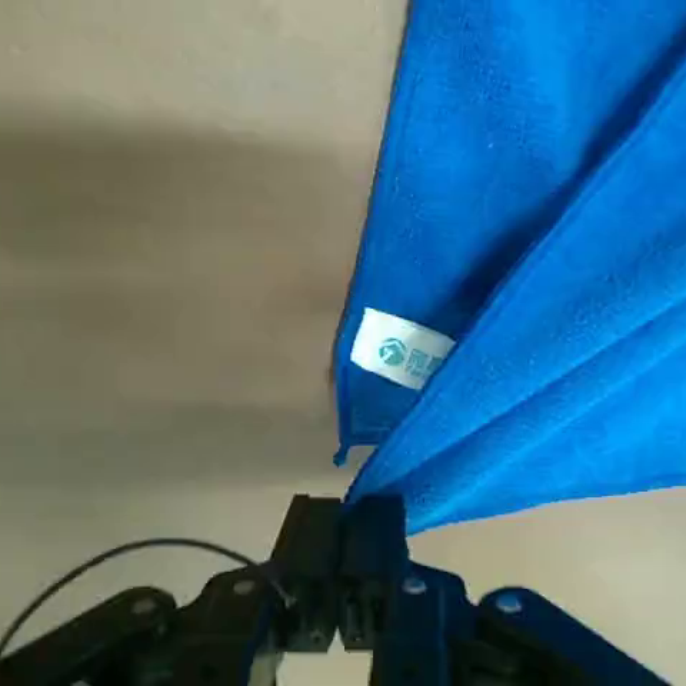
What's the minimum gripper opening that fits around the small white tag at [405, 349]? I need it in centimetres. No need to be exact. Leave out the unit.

2

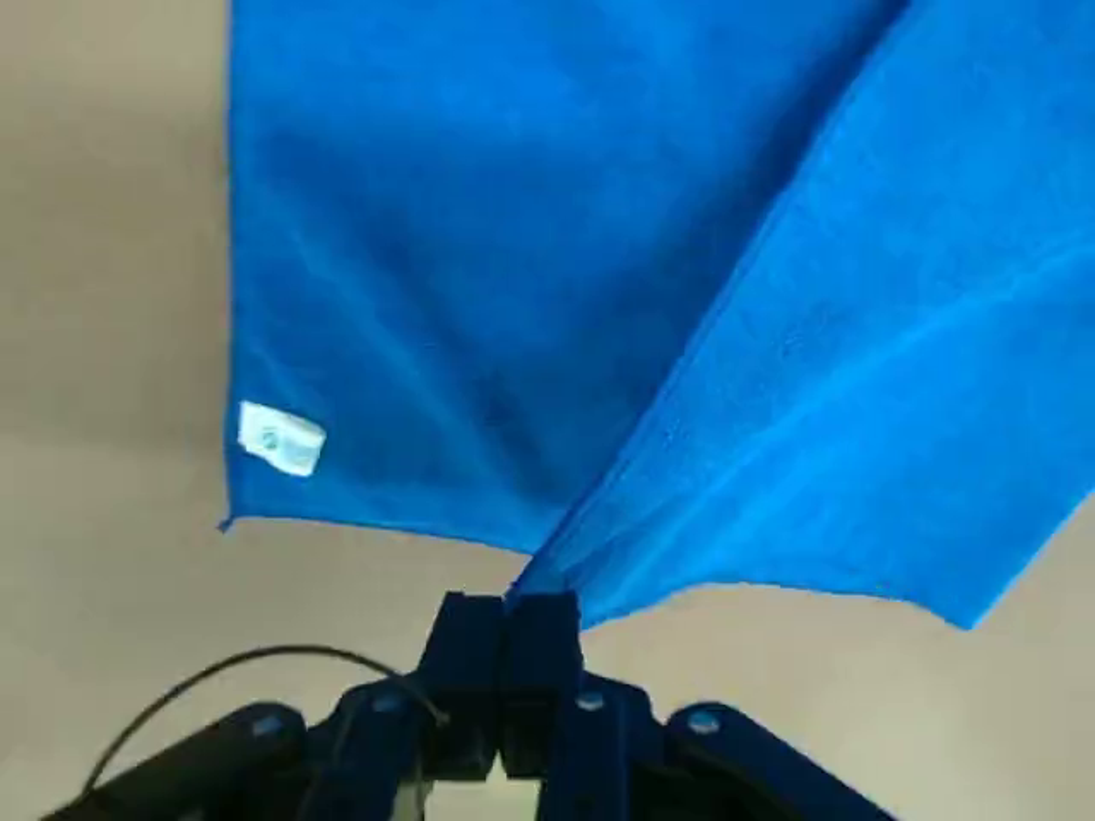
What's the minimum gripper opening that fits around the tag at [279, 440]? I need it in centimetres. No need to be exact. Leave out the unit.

3

